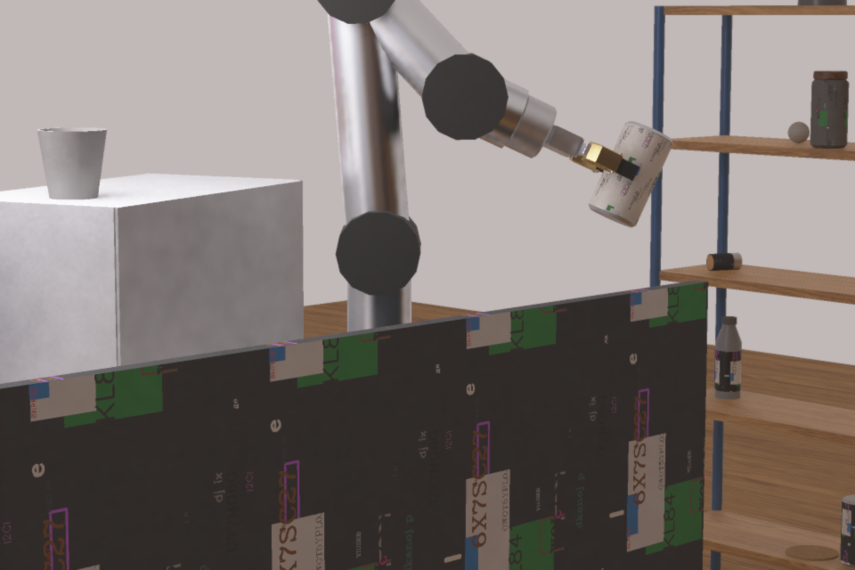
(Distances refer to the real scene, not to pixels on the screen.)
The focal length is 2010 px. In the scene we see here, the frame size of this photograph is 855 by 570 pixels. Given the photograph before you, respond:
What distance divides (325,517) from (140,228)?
46.0 centimetres

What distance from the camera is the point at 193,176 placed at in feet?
8.919

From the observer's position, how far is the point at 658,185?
383.2 cm

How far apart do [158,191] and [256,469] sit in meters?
0.596

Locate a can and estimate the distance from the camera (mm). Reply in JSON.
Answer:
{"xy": [625, 191], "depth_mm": 2510}

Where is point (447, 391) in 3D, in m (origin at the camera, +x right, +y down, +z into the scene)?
(0.022, 0.116, 2.180)

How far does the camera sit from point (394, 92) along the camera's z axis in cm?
250.9

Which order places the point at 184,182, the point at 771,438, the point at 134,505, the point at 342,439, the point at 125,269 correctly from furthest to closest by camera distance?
the point at 771,438
the point at 184,182
the point at 125,269
the point at 342,439
the point at 134,505

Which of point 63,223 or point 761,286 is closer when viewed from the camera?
point 63,223

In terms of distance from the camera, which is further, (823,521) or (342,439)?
(823,521)

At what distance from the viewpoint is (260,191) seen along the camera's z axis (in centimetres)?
256.2

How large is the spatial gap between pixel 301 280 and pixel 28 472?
905 millimetres

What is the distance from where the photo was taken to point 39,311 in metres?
2.346

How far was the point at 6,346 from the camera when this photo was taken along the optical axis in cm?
237.4

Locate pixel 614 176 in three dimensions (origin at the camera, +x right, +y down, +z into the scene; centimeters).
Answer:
(23.4, -13.6, 251.6)

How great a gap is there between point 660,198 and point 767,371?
3.464m

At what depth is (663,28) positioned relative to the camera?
379.6cm

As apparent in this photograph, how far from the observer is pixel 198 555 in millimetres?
1953
